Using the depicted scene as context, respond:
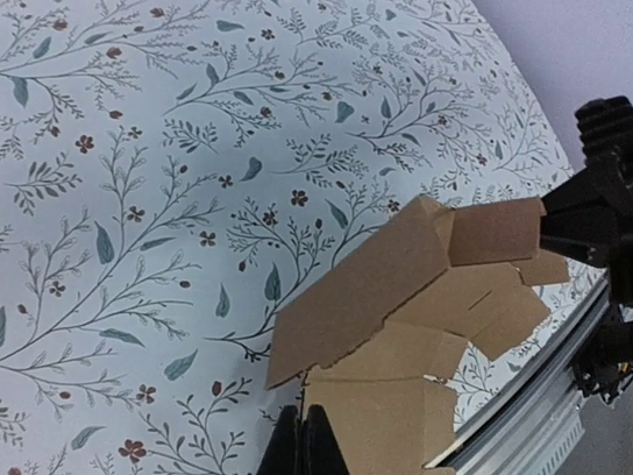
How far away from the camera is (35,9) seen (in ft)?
0.968

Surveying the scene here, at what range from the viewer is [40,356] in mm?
234

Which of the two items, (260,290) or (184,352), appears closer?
(184,352)

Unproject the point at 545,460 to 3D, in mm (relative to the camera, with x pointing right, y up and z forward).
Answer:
(294, -288, 398)

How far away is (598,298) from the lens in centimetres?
54.1

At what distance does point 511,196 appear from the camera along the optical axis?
0.497 m

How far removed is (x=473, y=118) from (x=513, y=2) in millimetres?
378

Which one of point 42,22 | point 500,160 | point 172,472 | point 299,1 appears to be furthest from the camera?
point 500,160

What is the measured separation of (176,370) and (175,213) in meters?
0.126

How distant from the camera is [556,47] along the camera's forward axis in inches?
23.69

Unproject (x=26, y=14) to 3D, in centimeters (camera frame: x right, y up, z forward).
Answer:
(-30.3, 23.0, 29.0)

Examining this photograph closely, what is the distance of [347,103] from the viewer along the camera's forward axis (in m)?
0.420

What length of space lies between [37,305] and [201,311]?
0.130 meters

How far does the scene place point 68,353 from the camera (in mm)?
245

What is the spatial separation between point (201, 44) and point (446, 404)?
0.441 m

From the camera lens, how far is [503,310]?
34.2 centimetres

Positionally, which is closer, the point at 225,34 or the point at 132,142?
the point at 132,142

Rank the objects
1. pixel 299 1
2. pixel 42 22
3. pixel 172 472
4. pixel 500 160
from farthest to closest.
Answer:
pixel 500 160
pixel 299 1
pixel 42 22
pixel 172 472

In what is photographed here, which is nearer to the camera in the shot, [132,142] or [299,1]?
[132,142]

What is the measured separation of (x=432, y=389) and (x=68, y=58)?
46.9 cm

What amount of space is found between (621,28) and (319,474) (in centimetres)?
78.6

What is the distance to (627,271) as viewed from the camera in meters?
0.178

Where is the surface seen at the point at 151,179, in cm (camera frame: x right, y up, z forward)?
(-13.7, 4.7, 30.8)
